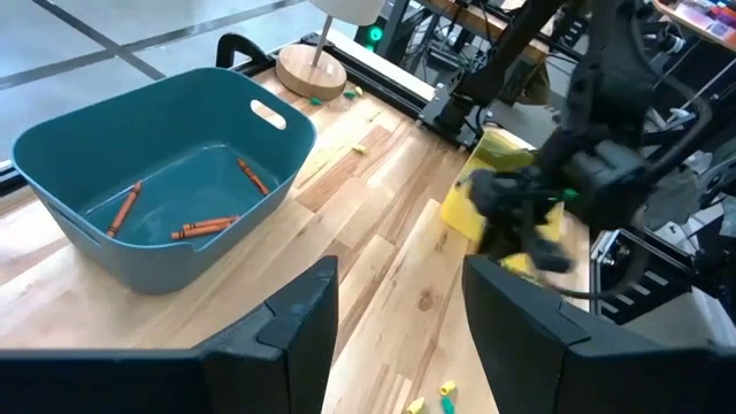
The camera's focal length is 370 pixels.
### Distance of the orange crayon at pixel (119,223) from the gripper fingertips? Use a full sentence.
The distance separating the orange crayon at pixel (119,223) from the fingertips is 43.2 centimeters.

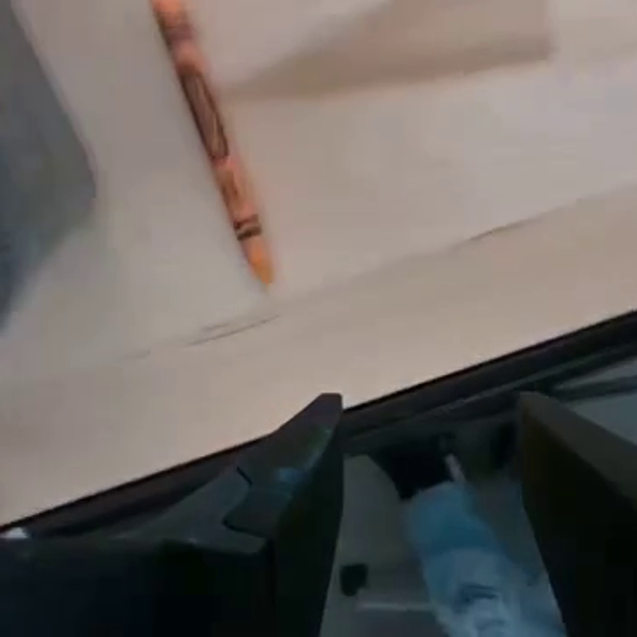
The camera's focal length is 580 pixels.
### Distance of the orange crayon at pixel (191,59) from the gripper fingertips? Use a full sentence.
The distance separating the orange crayon at pixel (191,59) from the fingertips is 14.0 centimeters.

